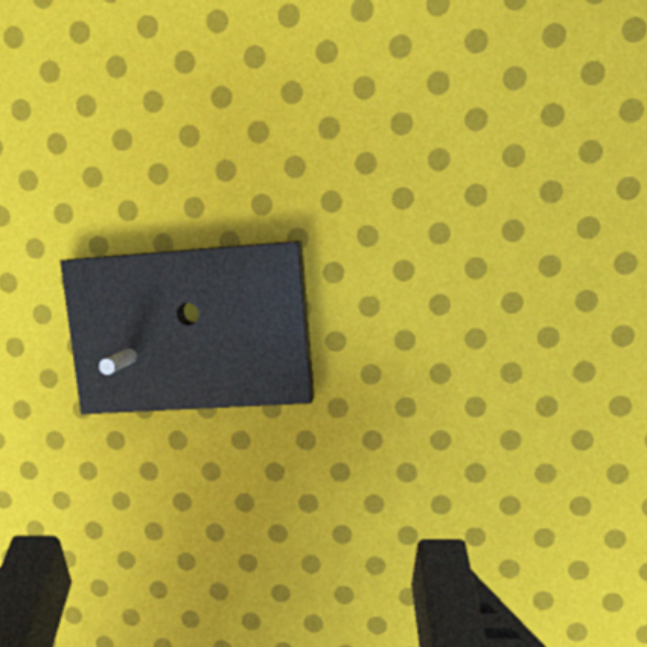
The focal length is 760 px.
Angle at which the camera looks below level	80 degrees
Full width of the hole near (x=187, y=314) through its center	0.8 cm
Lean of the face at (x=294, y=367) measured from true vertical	90 degrees
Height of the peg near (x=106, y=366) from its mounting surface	2.0 cm
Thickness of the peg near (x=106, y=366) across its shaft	0.5 cm
